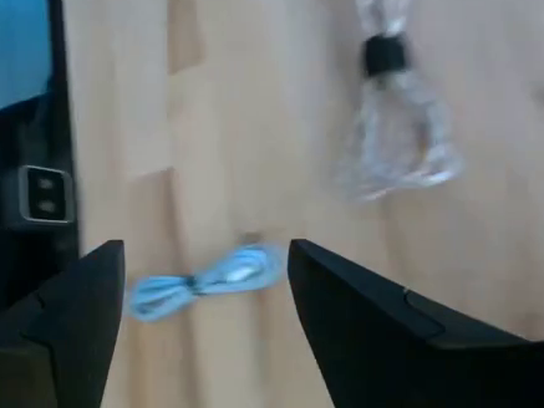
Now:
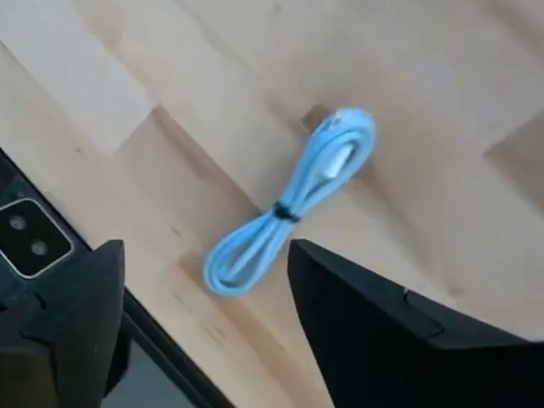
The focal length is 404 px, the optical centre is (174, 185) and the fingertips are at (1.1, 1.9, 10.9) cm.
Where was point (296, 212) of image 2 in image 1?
[201, 288]
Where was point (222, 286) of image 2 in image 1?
[136, 310]
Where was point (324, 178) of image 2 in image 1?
[227, 278]
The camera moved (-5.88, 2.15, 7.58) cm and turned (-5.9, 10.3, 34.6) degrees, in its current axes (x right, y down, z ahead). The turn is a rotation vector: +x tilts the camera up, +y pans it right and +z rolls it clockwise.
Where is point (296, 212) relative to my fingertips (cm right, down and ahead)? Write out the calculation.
Match in image 1: (201, 288)
Lens distortion: small
Corrected for the turn = (201, 288) rotated by (5.9, -10.3, -34.6) degrees = (173, 235)
Disparity in x = 173 − 296 = -123 px
Pixels from centre = 173 − 174 = -1 px
Depth = (focal length × move right − pixels from centre × move ahead) ÷ disparity = (404 × (-5.88) − (-1) × 7.58) ÷ (-123) = (-2375.52 − (-7.58)) ÷ (-123) = -2367.94 ÷ (-123) = 19.3 cm
Right of the camera = (x − centre x) × depth ÷ focal length = (296 − 174) × 19.3 ÷ 404 = 5.8 cm
Down from the camera = (y − centre y) × depth ÷ focal length = (212 − 185) × 19.3 ÷ 404 = 1.3 cm
Offset = (right, down, depth) − fingertips = (5.8, 1.3, 19.3) − (1.1, 1.9, 10.9) = (4.7, -0.6, 8.4) cm
Is that point where the fingertips would close? no
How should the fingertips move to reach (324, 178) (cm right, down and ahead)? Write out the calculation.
Match in image 1: (227, 278)
Lens distortion: small
Corrected for the turn = (227, 278) rotated by (5.9, -10.3, -34.6) degrees = (188, 212)
Disparity in x = 188 − 324 = -136 px
Pixels from centre = 188 − 174 = 14 px
Depth = (focal length × move right − pixels from centre × move ahead) ÷ disparity = (404 × (-5.88) − 14 × 7.58) ÷ (-136) = (-2375.52 − 106.12) ÷ (-136) = -2481.64 ÷ (-136) = 18.2 cm
Right of the camera = (x − centre x) × depth ÷ focal length = (324 − 174) × 18.2 ÷ 404 = 6.8 cm
Down from the camera = (y − centre y) × depth ÷ focal length = (178 − 185) × 18.2 ÷ 404 = -0.3 cm
Offset = (right, down, depth) − fingertips = (6.8, -0.3, 18.2) − (1.1, 1.9, 10.9) = (5.7, -2.2, 7.3) cm
Is that point where the fingertips would close? no
